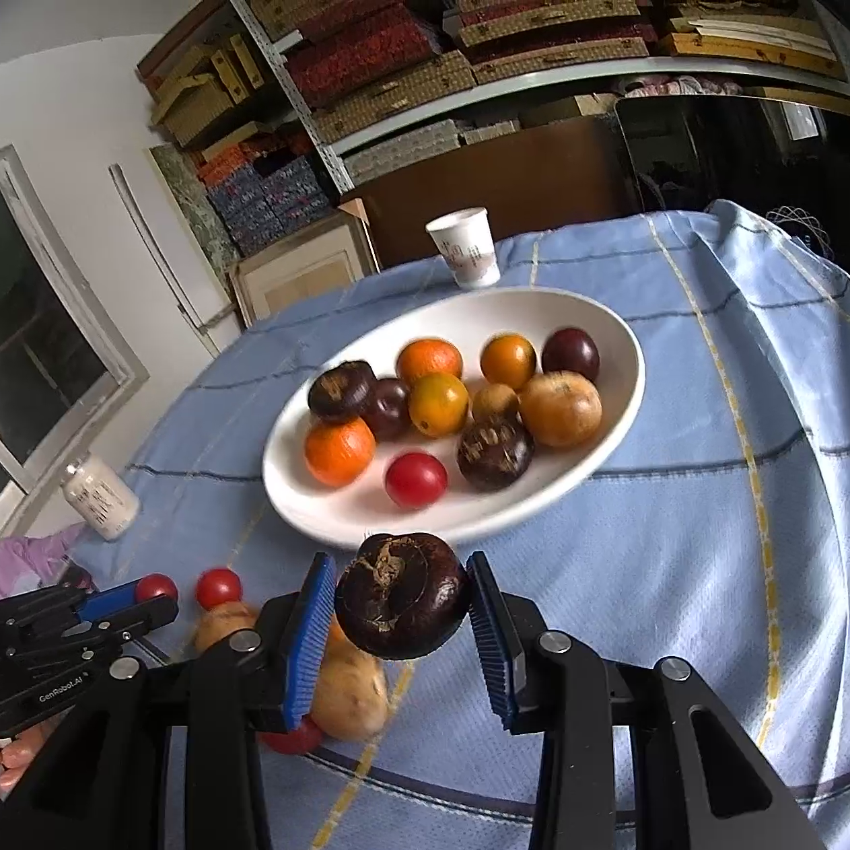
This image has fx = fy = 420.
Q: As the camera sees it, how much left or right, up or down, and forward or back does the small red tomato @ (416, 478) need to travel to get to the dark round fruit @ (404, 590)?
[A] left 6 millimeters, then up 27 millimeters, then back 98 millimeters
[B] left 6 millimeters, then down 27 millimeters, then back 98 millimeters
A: [B]
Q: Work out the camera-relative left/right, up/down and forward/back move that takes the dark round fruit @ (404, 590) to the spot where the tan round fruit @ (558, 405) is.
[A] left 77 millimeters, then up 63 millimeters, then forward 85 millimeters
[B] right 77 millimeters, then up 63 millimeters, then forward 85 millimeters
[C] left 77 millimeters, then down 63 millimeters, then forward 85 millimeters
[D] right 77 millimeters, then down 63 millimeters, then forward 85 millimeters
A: [B]
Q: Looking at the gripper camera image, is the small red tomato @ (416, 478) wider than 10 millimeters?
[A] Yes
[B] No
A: [A]
